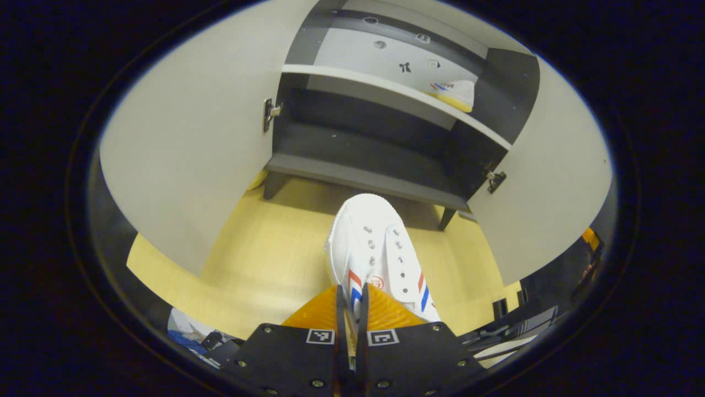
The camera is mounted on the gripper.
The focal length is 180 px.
**Question:** how much farther is the shoe cabinet @ (385, 165) compared to the spot at pixel (255, 318)
I need it in inches. Roughly is fine. Leave out the unit.
**Answer:** 5

**Question:** Which of the spot at pixel (409, 203) or the spot at pixel (312, 146) is the shorter distance from the camera?
**Answer:** spot at pixel (312, 146)

**Question:** I need to know: is the spot at pixel (319, 241) over 20 inches from the camera? (Y/N)
**Answer:** N

**Question:** Ranking the spot at pixel (244, 255) and the spot at pixel (345, 111) by distance from the camera, which comes out farther?
**Answer:** spot at pixel (345, 111)

**Question:** I need to know if the spot at pixel (392, 130) is closer than 29 inches to the camera. (Y/N)
**Answer:** Y

**Question:** Find the distance between the spot at pixel (255, 318) and the shoe cabinet @ (385, 165). I need it in inches. Roughly is fine. Leave out the unit.
**Answer:** 13

